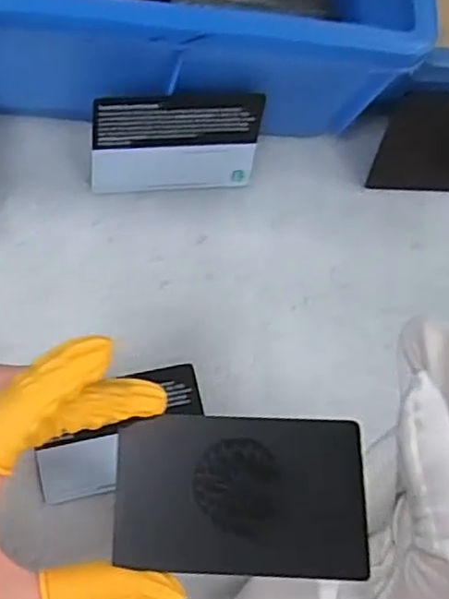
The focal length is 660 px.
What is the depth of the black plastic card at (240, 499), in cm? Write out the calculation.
Opposite edges: (115, 494), (366, 503)
Physical span ~ 8.7 cm
Span in pixels = sqrt((366 - 115)**2 + (503 - 494)**2) = 251 px
Depth = focal length * physical span / span in pixels = 660 * 8.7 / 251 = 22.9 cm
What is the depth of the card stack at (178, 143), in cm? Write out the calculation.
Opposite edges: (91, 147), (258, 139)
Physical span ~ 8.5 cm
Span in pixels = sqrt((258 - 91)**2 + (147 - 139)**2) = 167 px
Depth = focal length * physical span / span in pixels = 660 * 8.5 / 167 = 33.6 cm
